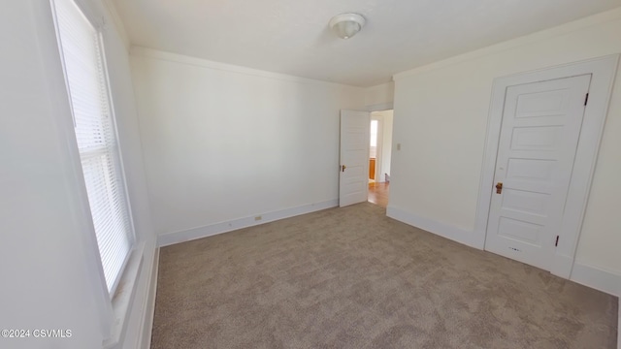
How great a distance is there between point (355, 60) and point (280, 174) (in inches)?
82.4

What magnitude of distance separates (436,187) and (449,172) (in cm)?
30

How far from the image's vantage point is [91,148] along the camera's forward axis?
48.0 inches

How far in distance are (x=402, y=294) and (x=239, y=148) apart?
9.16 feet

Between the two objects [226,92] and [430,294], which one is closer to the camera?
[430,294]

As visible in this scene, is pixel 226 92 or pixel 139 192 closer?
pixel 139 192

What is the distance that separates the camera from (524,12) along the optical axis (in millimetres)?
1840

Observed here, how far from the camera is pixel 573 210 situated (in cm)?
214

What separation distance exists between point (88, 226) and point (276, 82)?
3166mm

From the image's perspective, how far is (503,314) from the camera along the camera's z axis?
1772mm

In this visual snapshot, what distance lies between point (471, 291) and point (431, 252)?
0.70 meters

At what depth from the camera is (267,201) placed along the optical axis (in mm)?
3723

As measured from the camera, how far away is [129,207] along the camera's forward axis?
1.71 metres

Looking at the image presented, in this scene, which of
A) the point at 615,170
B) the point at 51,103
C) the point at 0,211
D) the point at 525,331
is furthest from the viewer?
the point at 615,170

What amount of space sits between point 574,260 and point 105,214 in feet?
13.1

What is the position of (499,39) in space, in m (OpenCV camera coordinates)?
(2.03, -1.46, 2.34)

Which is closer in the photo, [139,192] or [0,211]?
[0,211]

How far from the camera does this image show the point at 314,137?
4.11 metres

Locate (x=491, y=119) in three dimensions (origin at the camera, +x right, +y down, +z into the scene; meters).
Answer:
(2.16, -0.65, 2.59)

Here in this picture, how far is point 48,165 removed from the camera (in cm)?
67

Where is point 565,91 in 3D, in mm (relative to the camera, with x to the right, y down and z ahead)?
(2500, -814, 2133)

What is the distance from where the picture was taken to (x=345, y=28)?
192 centimetres

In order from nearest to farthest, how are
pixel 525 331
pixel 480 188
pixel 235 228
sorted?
pixel 525 331 < pixel 480 188 < pixel 235 228
